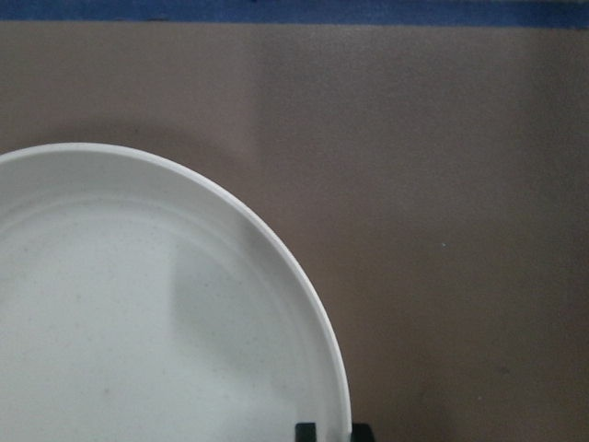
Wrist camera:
Q1. For this image, is pixel column 549, row 115 less than 34 cm away from the camera?
A1. yes

Q2. quick q: pixel column 137, row 294 under 9 cm from the cam?
A2. no

Q3. If you measured straight from pixel column 549, row 115 to pixel column 265, row 252 with a ruler, what would you get (centimeters)?
A3. roughly 12.2 cm

Q4. please estimate depth for pixel column 265, row 252
(in centimeters)
A4. roughly 16.1 cm

Q5. Along the viewing direction, how far away is pixel column 29, row 106 (centimeters)?
A5. roughly 18.4 cm

Q6. What depth would a depth sensor at the camera report for pixel column 317, row 180 (centimeters)?
A6. roughly 17.4 cm

Q7. What's the depth to pixel column 439, row 176 (centimeters)?
A7. roughly 16.9 cm

Q8. Say whether pixel column 178, row 31 is located less than 30 cm from the camera that shot this.
A8. yes

